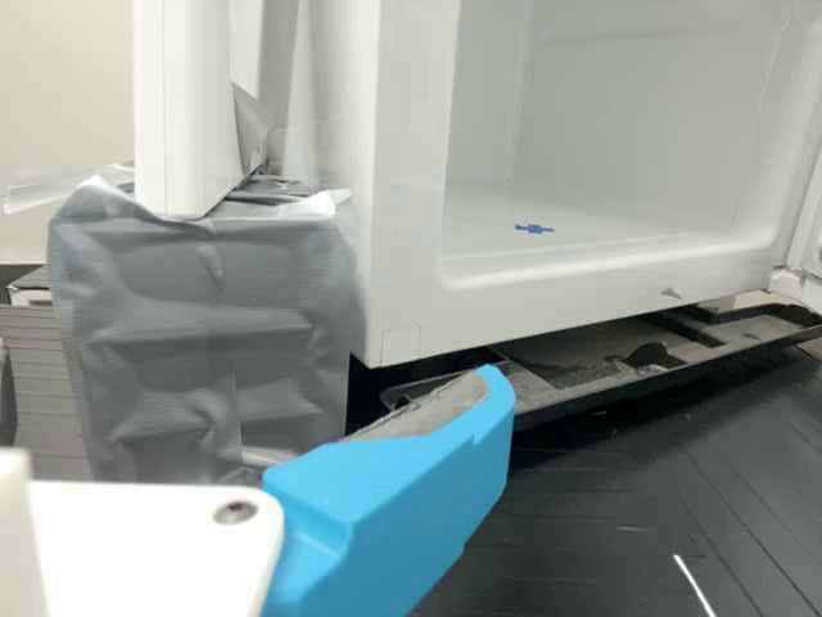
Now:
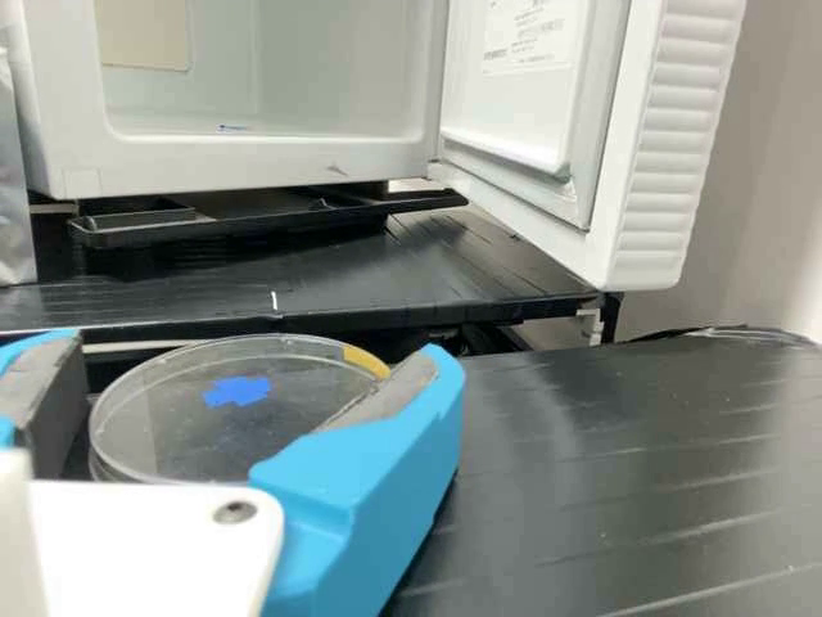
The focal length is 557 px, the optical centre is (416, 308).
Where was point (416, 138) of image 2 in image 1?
[763, 239]
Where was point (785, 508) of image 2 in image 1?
out of view
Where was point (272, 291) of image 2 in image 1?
[671, 545]
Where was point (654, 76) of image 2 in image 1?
out of view
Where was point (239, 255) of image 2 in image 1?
[565, 429]
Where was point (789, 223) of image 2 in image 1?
out of view
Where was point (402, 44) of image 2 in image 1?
[756, 115]
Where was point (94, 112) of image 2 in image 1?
[427, 257]
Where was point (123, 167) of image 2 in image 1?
[446, 321]
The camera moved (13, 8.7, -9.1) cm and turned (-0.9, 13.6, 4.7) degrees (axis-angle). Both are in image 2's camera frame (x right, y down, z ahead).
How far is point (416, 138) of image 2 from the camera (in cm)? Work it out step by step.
Same point in image 1: (763, 239)
Lens distortion: small
With the camera's turn undone = (763, 239) rotated by (0.9, -13.6, -4.7) degrees = (595, 218)
Parallax in x = 595 − 416 = 179 px
Pixels from centre = 595 − 416 = 179 px
Depth = (focal length × move right − pixels from centre × move ahead) / parallax = (557 × 13 − 179 × (-9.1)) / 179 = (7241 − (-1628.9)) / 179 = 8869.9 / 179 = 49.6 cm
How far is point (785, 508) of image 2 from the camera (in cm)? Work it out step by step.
Same point in image 1: out of view, so can't triangulate
Depth by eye ≈ 15.5 cm
